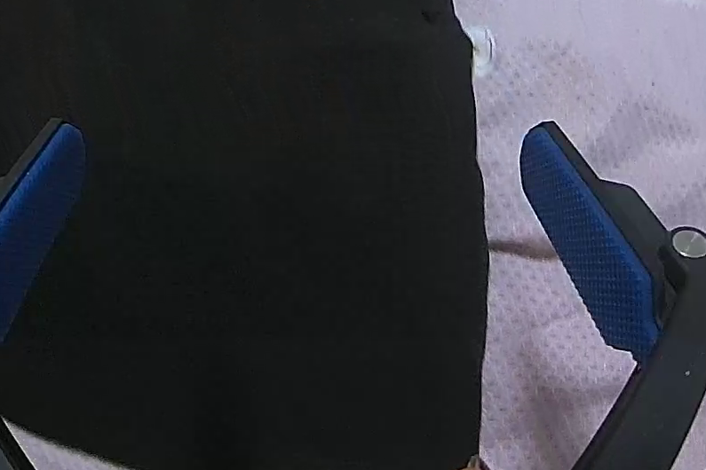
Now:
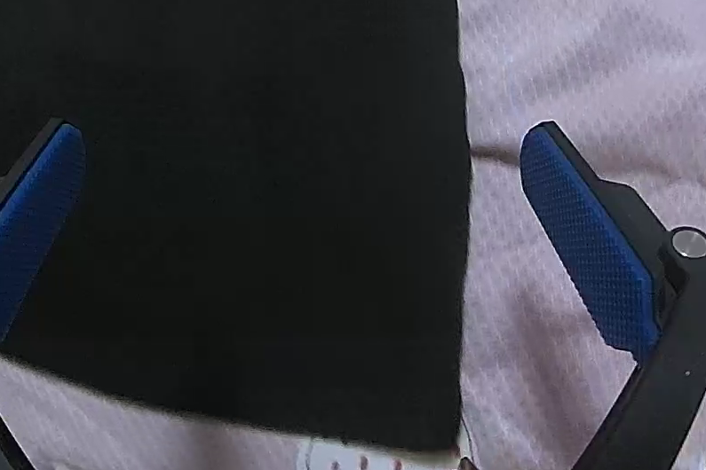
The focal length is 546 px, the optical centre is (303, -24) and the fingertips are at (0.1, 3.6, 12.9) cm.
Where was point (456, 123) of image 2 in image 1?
[475, 225]
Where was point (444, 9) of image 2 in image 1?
[463, 108]
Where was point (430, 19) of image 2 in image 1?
[449, 119]
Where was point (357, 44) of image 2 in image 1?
[380, 146]
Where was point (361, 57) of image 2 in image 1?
[384, 159]
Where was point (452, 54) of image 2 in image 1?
[470, 154]
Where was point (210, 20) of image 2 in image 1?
[233, 119]
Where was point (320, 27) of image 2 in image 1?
[343, 129]
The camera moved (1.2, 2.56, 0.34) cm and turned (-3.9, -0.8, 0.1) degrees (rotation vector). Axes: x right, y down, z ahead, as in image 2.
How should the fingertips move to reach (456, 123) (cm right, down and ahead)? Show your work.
In image 1: (475, 225)
Lens distortion: too large to triangulate
Depth: about 17.1 cm
Right of the camera: about 5.0 cm
Down from the camera: about 4.9 cm
Offset = (right, down, depth) - fingertips = (5.0, 4.9, 17.1) - (0.1, 3.6, 12.9) = (4.9, 1.3, 4.2) cm
Would closing now pinch that exact spot? no
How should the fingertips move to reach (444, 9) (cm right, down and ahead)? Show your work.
In image 1: (463, 108)
Lens distortion: too large to triangulate
Depth: about 20.1 cm
Right of the camera = (x - centre x) * depth / focal length = (444 - 303) * 20.1 / 546 = 5.2 cm
Down from the camera = (y - centre y) * depth / focal length = (9 - (-24)) * 20.1 / 546 = 1.2 cm
Offset = (right, down, depth) - fingertips = (5.2, 1.2, 20.1) - (0.1, 3.6, 12.9) = (5.1, -2.4, 7.2) cm
Would closing now pinch that exact spot? no
